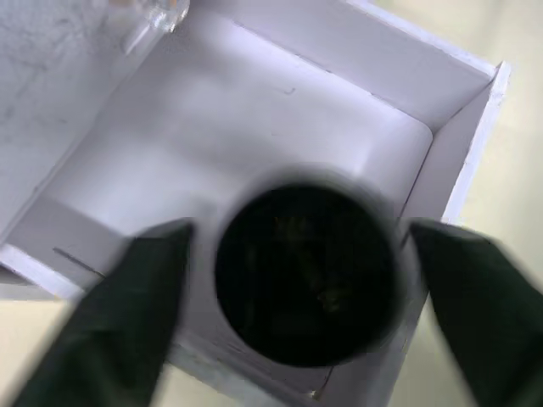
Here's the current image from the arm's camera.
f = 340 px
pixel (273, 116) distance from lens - 16 centimeters
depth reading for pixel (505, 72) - 13 centimeters
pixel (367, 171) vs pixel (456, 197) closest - Pixel (456, 197)
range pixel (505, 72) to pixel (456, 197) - 7 centimeters
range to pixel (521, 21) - 21 centimeters
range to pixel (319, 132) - 16 centimeters
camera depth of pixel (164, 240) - 8 centimeters
